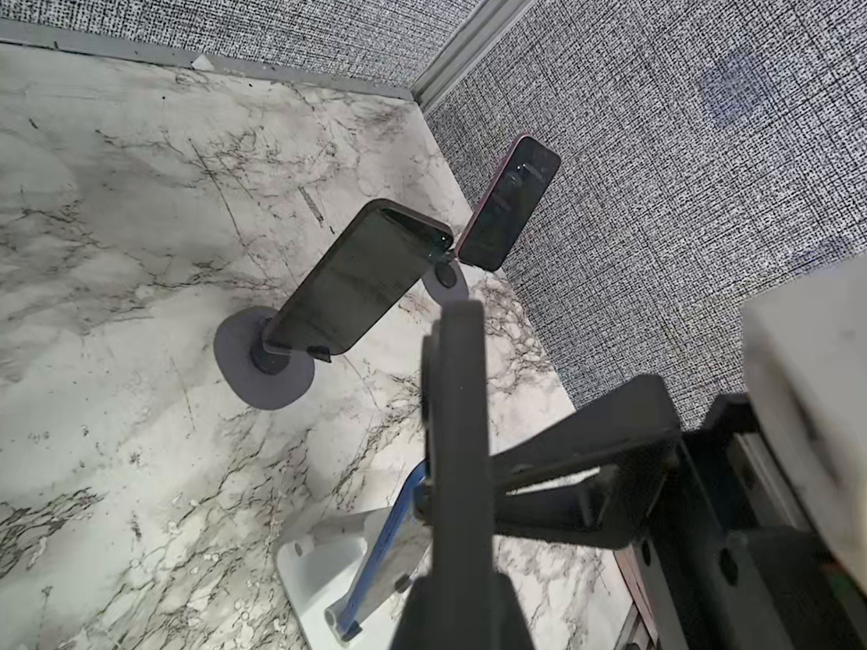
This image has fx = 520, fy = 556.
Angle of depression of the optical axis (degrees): 39 deg
